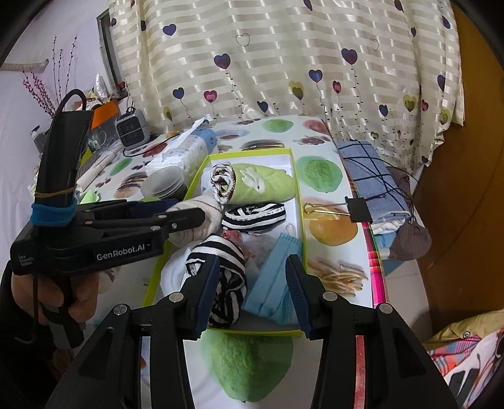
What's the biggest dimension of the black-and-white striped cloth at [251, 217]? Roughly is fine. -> 3 in.
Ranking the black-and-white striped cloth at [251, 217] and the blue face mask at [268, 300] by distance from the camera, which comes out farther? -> The black-and-white striped cloth.
